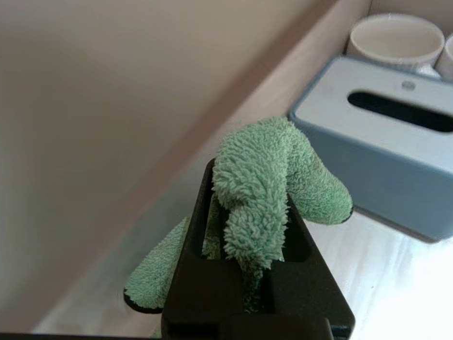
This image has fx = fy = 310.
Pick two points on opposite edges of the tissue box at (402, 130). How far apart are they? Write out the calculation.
Physical size ≈ 13.7 cm
Edge pixels: (381, 218), (416, 75)
Size in pixels = √((416 − 381)² + (218 − 75)²) = 147 px
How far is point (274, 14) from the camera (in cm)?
22.1
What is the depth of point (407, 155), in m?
0.238
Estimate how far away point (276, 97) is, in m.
0.250
